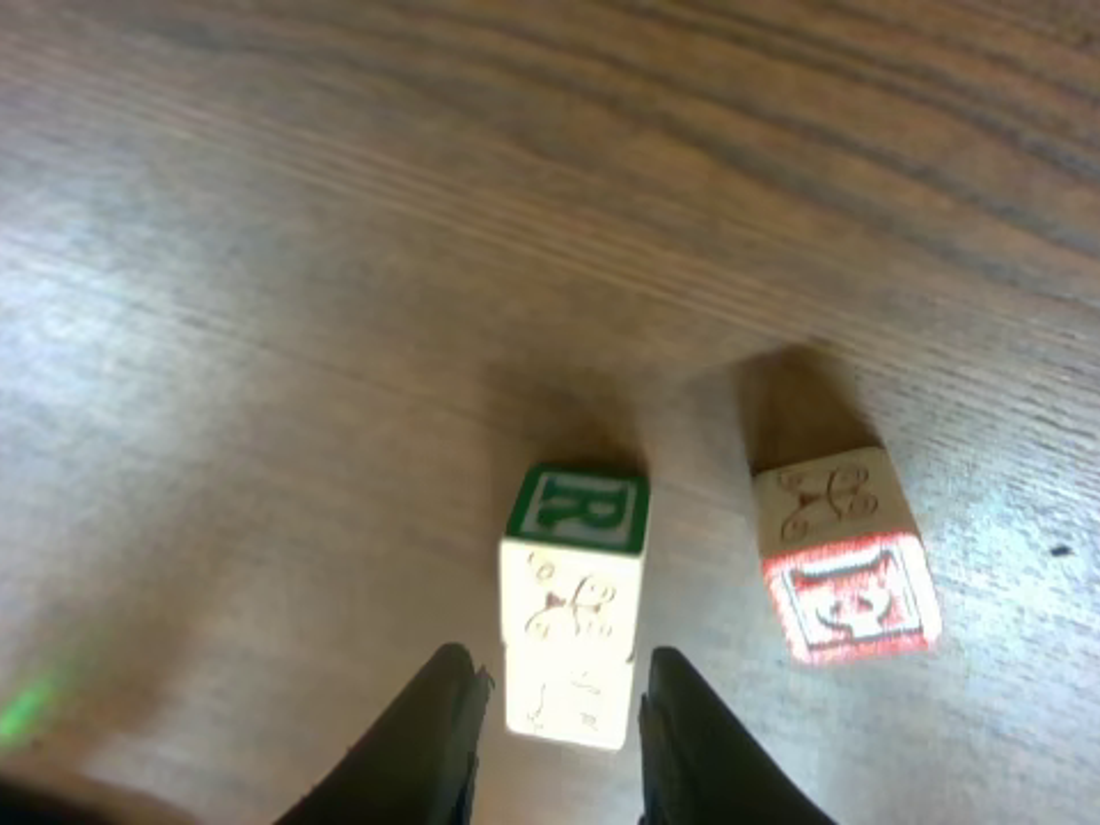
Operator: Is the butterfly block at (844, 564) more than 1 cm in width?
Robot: yes
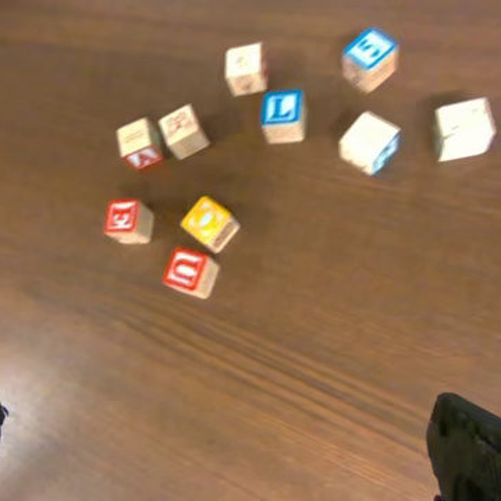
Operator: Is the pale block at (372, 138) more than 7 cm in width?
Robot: no
